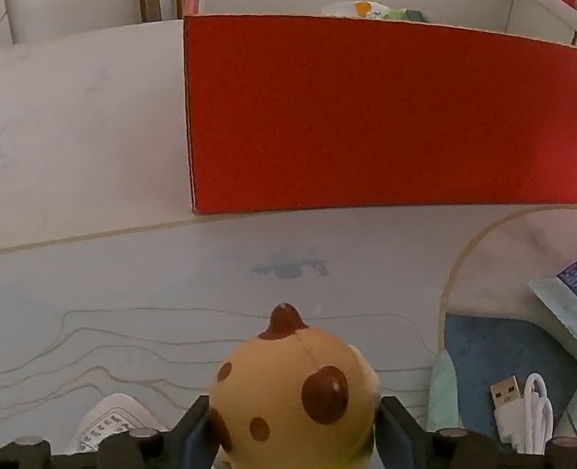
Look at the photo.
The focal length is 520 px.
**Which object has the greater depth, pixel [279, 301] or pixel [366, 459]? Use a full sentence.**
Out of pixel [279, 301] and pixel [366, 459], the one further from the camera is pixel [279, 301].

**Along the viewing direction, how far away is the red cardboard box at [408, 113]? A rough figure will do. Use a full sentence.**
The distance between the camera and the red cardboard box at [408, 113] comes out to 9 in.

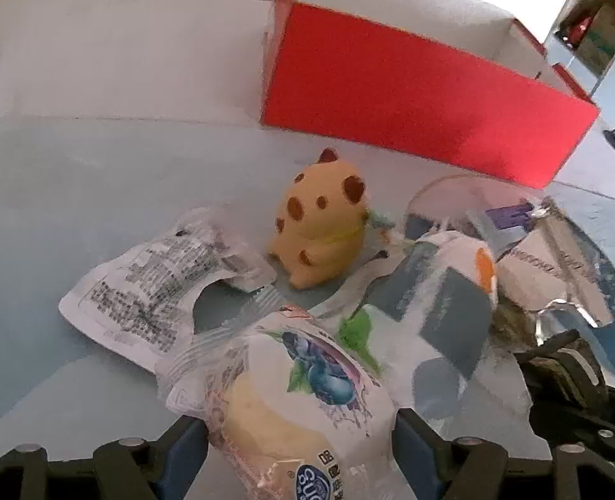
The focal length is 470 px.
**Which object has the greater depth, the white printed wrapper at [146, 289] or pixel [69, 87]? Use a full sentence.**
Out of the white printed wrapper at [146, 289] and pixel [69, 87], the one further from the camera is pixel [69, 87].

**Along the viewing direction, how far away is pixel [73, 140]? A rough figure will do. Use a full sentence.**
The distance between the camera and pixel [73, 140] comes out to 12 in.

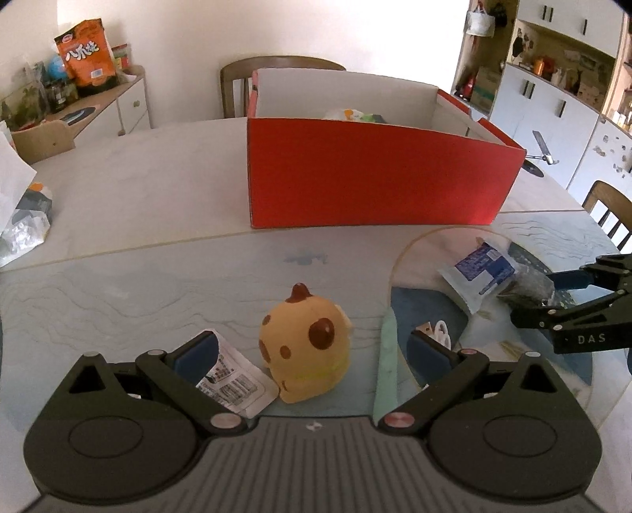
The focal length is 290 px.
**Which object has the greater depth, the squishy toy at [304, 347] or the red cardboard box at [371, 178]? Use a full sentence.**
Out of the squishy toy at [304, 347] and the red cardboard box at [371, 178], the one further from the camera is the red cardboard box.

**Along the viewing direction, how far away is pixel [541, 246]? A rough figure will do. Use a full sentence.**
The distance between the camera and pixel [541, 246] comes out to 12 in.

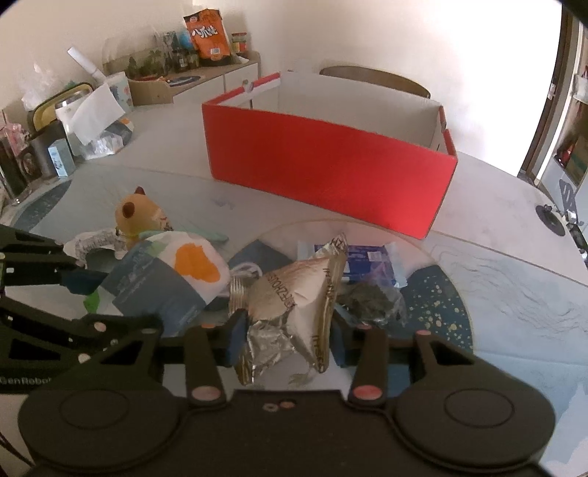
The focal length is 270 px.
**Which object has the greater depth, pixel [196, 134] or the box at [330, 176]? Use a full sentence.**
Out of pixel [196, 134] and the box at [330, 176], the one further from the camera is pixel [196, 134].

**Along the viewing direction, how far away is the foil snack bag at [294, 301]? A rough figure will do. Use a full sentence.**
The distance between the camera and the foil snack bag at [294, 301] comes out to 5 in.

